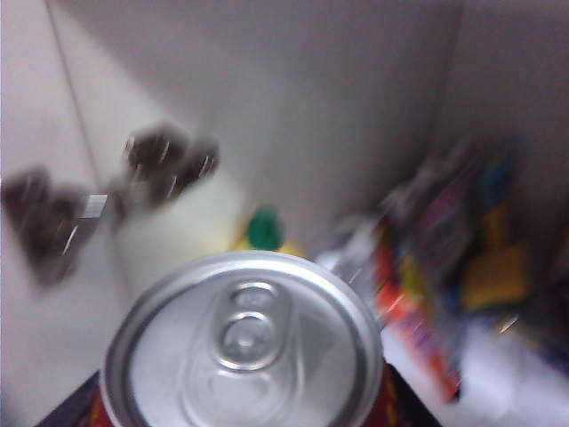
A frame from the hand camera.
Checking: how far is the door hinge at (170, 160) from my camera right now? Round it.
24 cm.

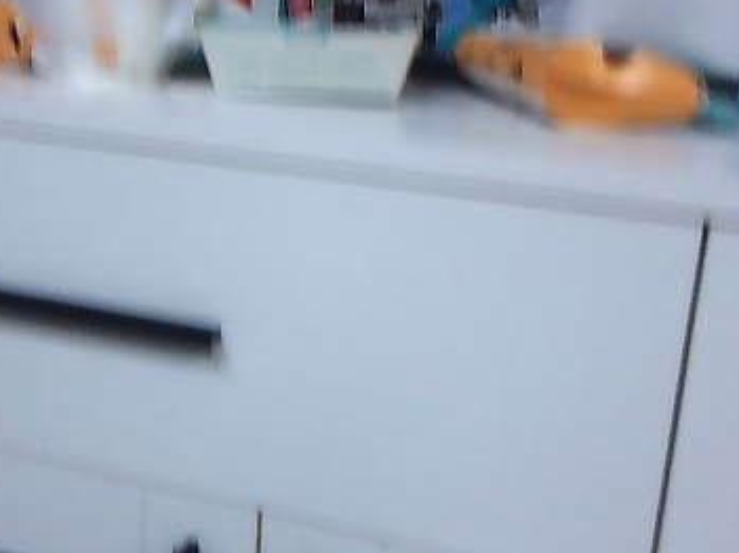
Checking: how far is point (289, 36) from my camera right now? Round it.
53 cm.

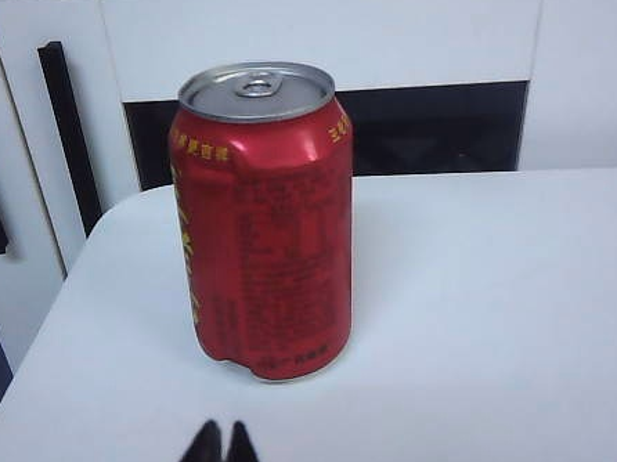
Checking: how far is point (525, 22) from my camera right now? Round it.
36 cm.

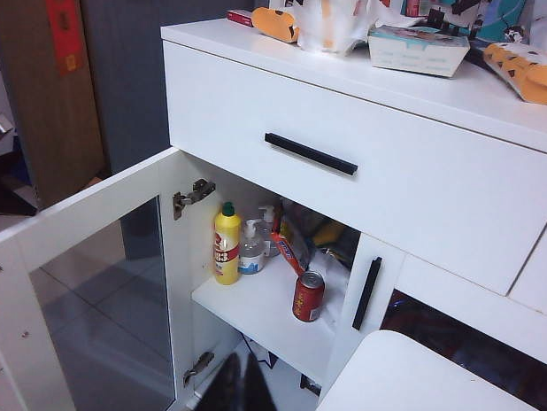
Checking: how far is the can at (307, 296) from my camera right now? Round it.
90 cm.

